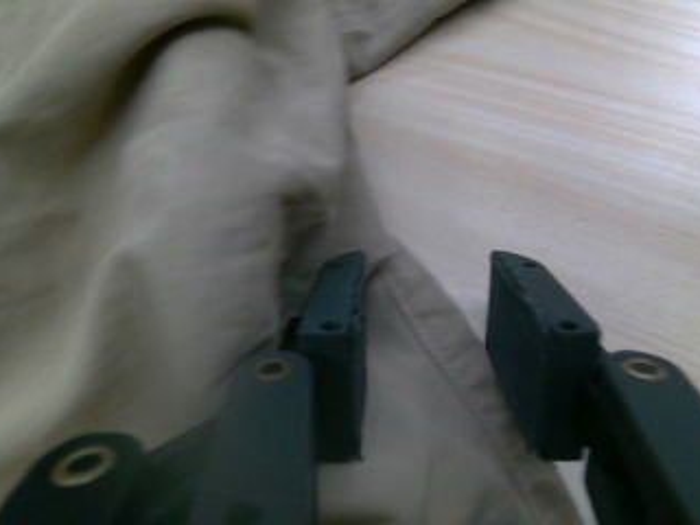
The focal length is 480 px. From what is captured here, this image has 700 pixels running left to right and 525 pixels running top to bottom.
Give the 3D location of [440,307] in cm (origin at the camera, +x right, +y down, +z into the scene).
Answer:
(2.0, 1.0, 10.2)

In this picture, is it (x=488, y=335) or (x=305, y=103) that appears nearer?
(x=488, y=335)

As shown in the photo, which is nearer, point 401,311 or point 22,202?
point 401,311

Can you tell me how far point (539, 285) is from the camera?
0.083m

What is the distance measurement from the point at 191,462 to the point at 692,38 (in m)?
0.195

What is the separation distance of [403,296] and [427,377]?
0.019 m

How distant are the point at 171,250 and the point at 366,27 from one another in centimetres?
11.4

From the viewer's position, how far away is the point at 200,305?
0.094 meters

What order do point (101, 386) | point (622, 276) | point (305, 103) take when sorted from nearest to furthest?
point (101, 386) → point (622, 276) → point (305, 103)

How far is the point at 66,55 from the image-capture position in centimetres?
12.3

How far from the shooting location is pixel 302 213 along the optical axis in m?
0.116

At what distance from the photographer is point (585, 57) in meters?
0.155

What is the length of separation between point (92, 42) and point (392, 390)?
0.113 meters

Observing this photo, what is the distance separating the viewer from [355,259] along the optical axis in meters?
0.100

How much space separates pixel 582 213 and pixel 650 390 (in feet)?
0.249

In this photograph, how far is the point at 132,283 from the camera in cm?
9.7

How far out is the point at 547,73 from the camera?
15.3 cm

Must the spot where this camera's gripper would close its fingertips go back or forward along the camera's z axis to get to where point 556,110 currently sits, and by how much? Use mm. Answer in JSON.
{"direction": "forward", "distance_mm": 34}

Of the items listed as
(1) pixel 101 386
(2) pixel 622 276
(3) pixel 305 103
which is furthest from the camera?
(3) pixel 305 103

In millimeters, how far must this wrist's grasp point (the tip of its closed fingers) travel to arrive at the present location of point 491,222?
35

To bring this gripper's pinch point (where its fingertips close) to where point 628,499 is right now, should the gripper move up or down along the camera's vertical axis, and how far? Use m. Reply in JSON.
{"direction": "down", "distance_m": 0.023}

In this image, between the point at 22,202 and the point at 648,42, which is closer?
the point at 22,202

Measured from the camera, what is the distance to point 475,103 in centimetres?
15.1

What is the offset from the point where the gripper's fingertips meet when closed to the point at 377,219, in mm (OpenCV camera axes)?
(-10, -19, 9)

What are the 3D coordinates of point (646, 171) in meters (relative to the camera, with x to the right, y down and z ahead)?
(0.087, -0.027, 0.132)

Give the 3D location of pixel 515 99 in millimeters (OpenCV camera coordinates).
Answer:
(53, -53, 149)

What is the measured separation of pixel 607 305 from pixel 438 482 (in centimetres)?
6.4
